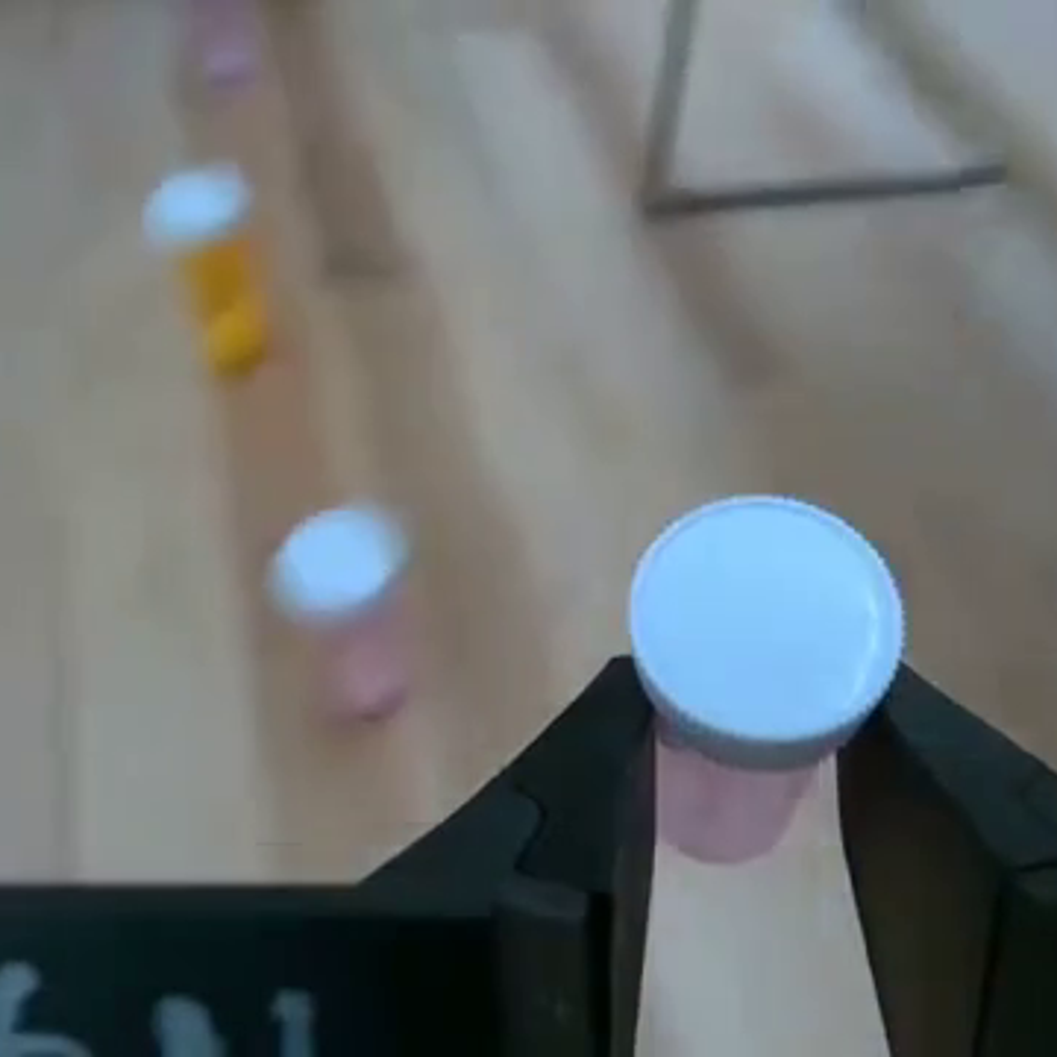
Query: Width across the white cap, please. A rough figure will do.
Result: approx. 25mm
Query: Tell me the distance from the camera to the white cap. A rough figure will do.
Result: approx. 86mm
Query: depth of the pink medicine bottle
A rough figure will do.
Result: approx. 98mm
